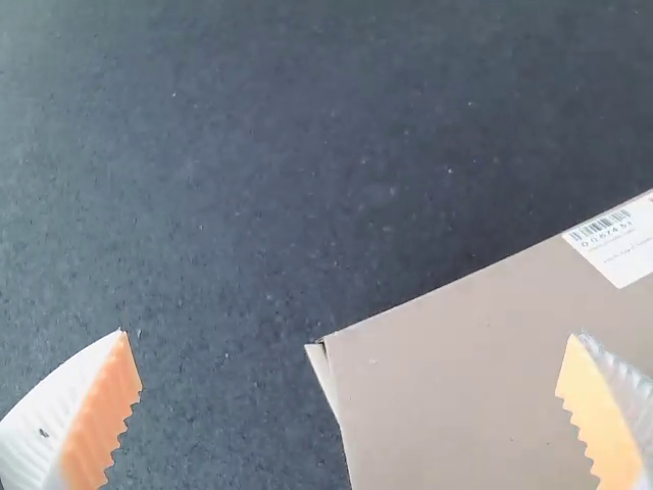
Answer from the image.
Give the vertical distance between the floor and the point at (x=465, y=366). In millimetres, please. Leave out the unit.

88

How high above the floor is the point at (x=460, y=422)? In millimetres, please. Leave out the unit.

88

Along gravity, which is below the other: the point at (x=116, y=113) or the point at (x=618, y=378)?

point at (x=116, y=113)

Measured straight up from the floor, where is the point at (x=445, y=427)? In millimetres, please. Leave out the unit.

89

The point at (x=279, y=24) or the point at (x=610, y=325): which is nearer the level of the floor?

point at (x=279, y=24)

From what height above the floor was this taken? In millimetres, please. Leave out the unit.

281

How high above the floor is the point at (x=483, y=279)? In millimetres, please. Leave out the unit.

88

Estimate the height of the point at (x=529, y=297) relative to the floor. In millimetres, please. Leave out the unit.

87

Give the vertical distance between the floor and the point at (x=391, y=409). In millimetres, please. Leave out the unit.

90

